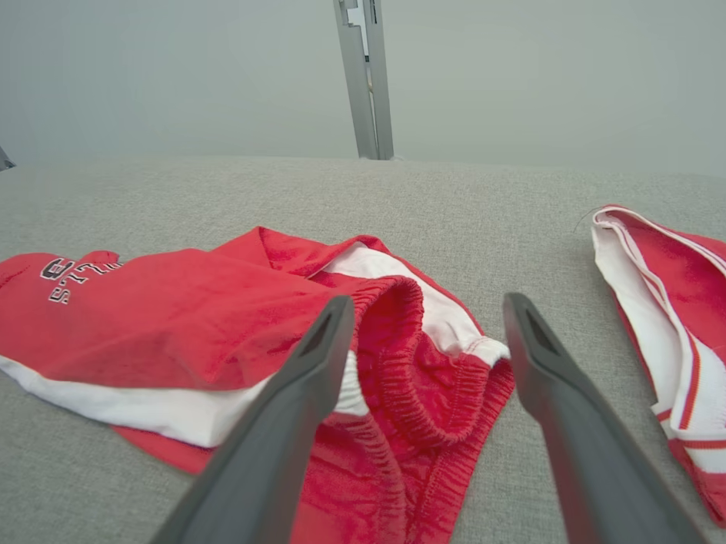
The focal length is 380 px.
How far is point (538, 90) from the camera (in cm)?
63.2
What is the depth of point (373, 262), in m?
0.252
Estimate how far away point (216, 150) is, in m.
0.816
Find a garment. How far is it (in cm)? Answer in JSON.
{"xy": [146, 340], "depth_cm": 17.7}
